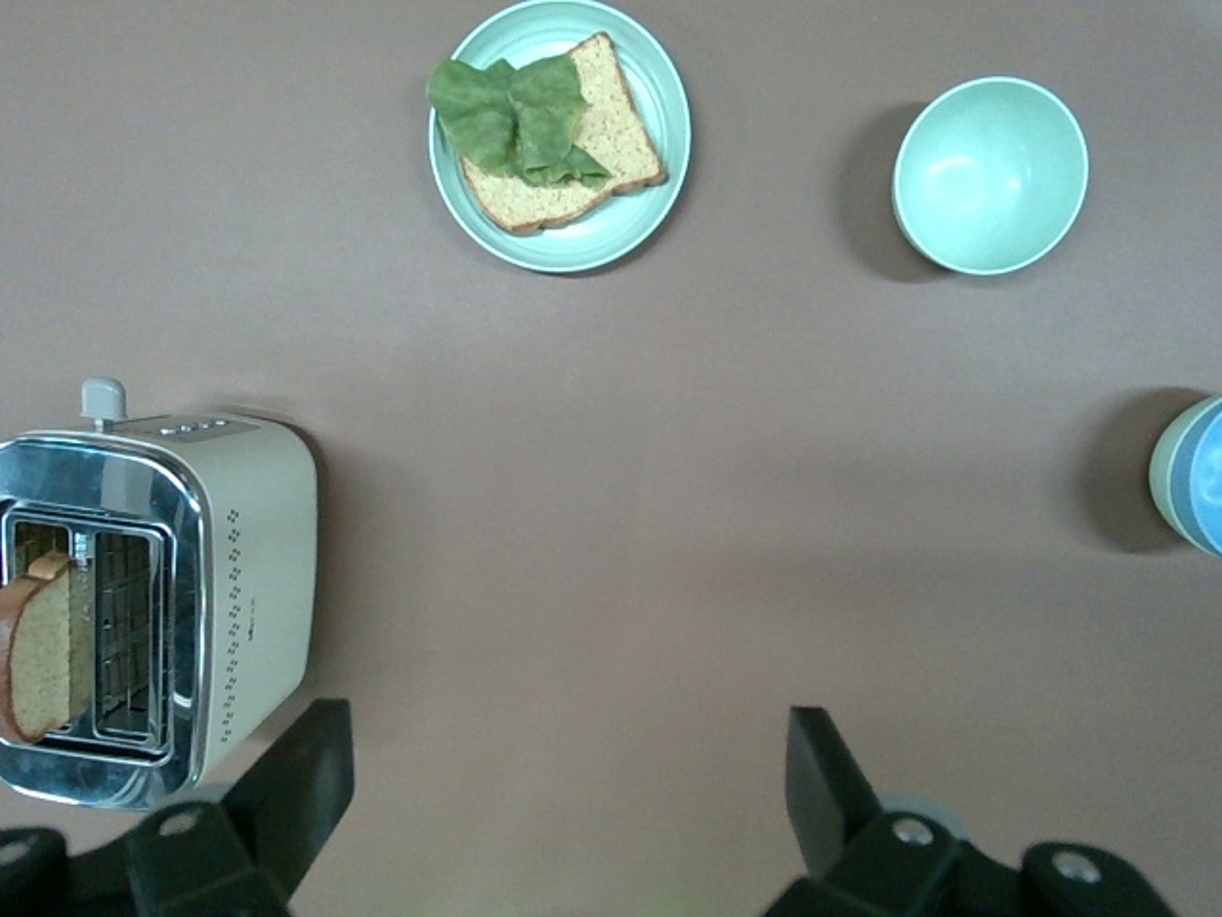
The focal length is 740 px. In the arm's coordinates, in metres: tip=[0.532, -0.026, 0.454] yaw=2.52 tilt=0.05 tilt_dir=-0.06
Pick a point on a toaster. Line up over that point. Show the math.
Toaster: at (180, 514)
Where the gripper would land: (628, 478)
Error right in the picture ≈ -0.272 m
Error up in the picture ≈ 0.005 m (as if seen from straight overhead; perspective puts the point's pixel below the landing spot)
Picture right, in the arm's axes = (cos(yaw), sin(yaw)) = (cos(2.52), sin(2.52)) = (-0.813, 0.582)
Picture up, in the arm's axes = (-sin(yaw), cos(yaw)) = (-0.582, -0.813)
Move = error right × picture right + error up × picture up = -0.272 × (-0.813, 0.582) + 0.005 × (-0.582, -0.813) = (0.218, -0.162) m
New position = tip + move = (0.532, -0.026) + (0.218, -0.162) = (0.750, -0.188) m
Length of the move = √(0.218² + (-0.162)²) = 0.272 m
Lined up already (within 0.02 m)? 0.272 ≥ 0.02, so no
